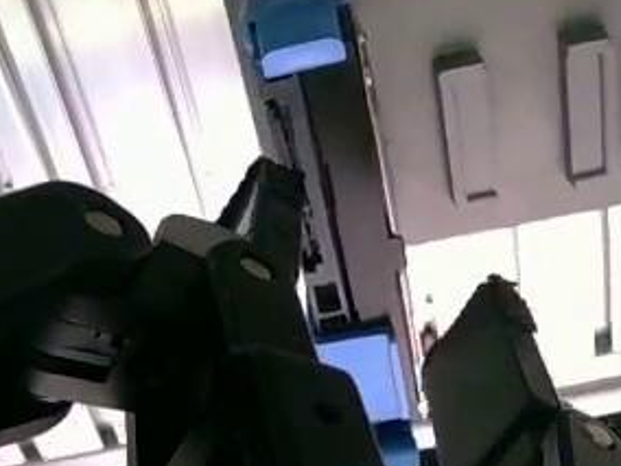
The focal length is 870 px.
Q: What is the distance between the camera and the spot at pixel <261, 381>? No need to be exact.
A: 9 cm
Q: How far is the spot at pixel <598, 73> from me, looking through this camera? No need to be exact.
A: 33 cm
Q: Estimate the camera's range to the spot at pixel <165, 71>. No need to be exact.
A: 34 cm
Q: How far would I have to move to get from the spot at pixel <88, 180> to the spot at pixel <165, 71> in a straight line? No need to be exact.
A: 6 cm
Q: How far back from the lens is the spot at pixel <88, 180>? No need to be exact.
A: 36 cm
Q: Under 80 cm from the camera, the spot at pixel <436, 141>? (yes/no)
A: Yes
